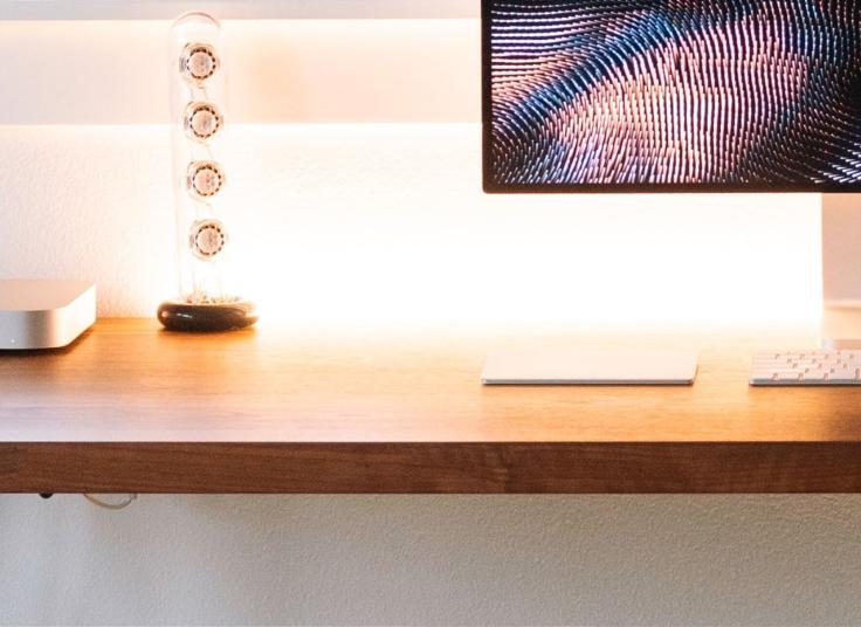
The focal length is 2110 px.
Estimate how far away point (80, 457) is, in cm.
137.2
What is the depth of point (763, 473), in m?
1.36
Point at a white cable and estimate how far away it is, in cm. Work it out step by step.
Location: (111, 504)
Endpoints: (84, 497), (131, 502)
Apparent size = √((131 - 84)² + (502 - 497)²) = 47 px
Real size ≈ 4.3 cm
Distance from the camera = focal length × real size / apparent size = 2110 × 4.3 / 47 = 193.0 cm
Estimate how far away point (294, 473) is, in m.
1.37
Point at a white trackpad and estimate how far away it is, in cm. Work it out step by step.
Location: (589, 366)
Endpoints: (486, 366), (696, 366)
Apparent size = 696 - 486 = 210 px
Real size ≈ 15.6 cm
Distance from the camera = focal length × real size / apparent size = 2110 × 15.6 / 210 = 156.7 cm
